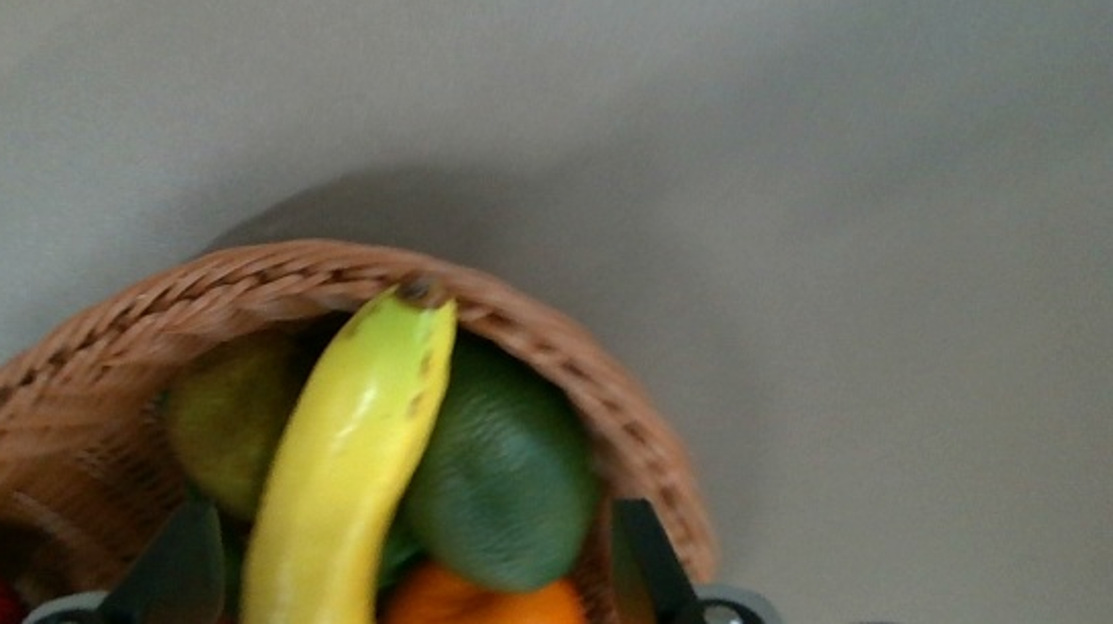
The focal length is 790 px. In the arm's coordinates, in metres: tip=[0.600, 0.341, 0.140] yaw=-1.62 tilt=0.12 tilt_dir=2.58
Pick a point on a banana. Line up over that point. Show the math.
Banana: at (361, 423)
Going straight down, the gripper lands at: (437, 414)
Offset right in the image ≈ -0.019 m
Offset up in the image ≈ 0.002 m
Image right, in the arm's axes = (cos(yaw), sin(yaw)) = (cos(-1.62), sin(-1.62)) = (-0.049, -0.999)
Image up, in the arm's axes = (-sin(yaw), cos(yaw)) = (0.999, -0.049)
Move = offset right × image right + offset up × image up = -0.019 × (-0.049, -0.999) + 0.002 × (0.999, -0.049) = (0.003, 0.019) m
Goal = tip + move = (0.600, 0.341) + (0.003, 0.019) = (0.603, 0.360) m
Length of the move = √(0.003² + 0.019²) = 0.019 m
Lined up to begin with (within 0.02 m)? 0.019 < 0.02, so yes
